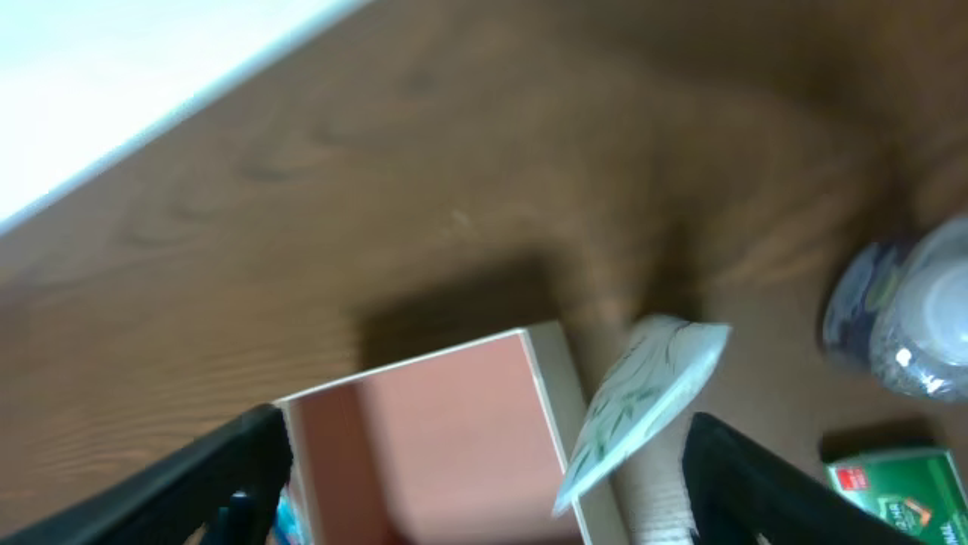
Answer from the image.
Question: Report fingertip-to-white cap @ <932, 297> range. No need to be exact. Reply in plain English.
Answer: The gap is 197 mm.

